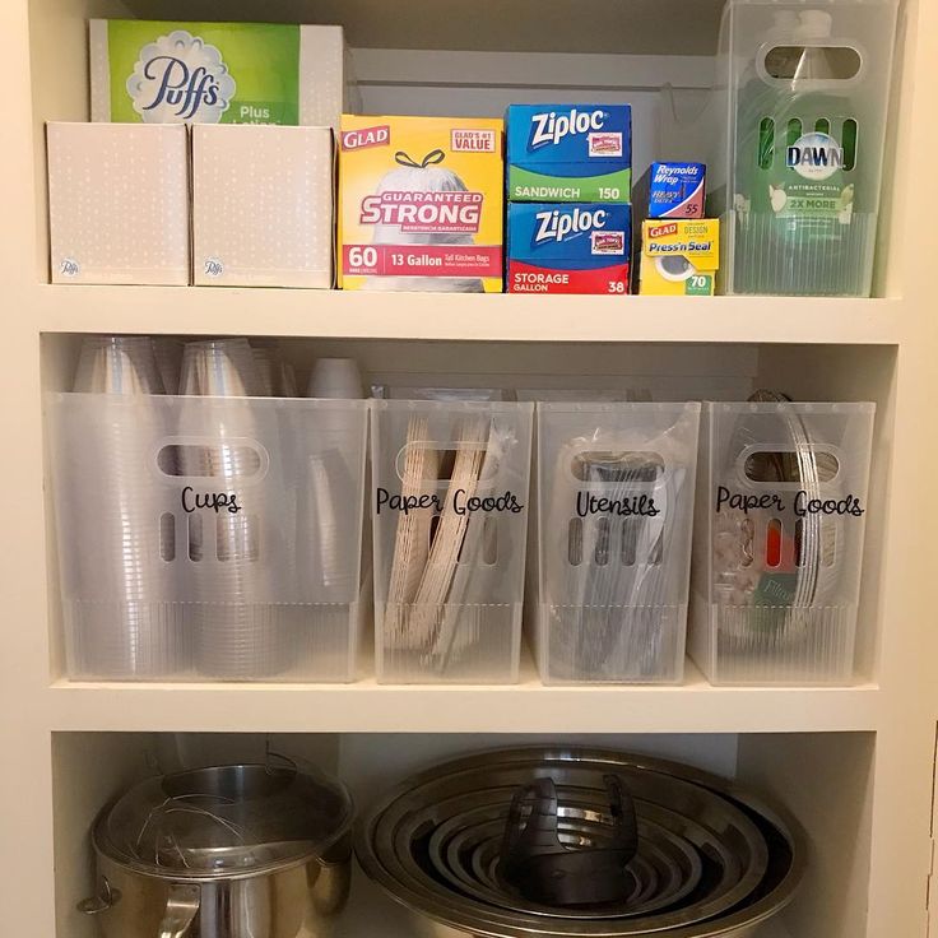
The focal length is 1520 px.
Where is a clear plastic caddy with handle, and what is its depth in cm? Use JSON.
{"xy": [209, 537], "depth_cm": 120.7}
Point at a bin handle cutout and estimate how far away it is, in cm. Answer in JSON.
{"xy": [212, 459], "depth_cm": 120.1}
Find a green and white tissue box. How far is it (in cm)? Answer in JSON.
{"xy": [219, 73], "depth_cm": 126.9}
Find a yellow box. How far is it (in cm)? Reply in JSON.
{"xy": [421, 204], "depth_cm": 121.5}
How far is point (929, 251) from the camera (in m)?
1.193
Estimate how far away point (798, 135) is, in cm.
120.1
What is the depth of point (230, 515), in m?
1.205
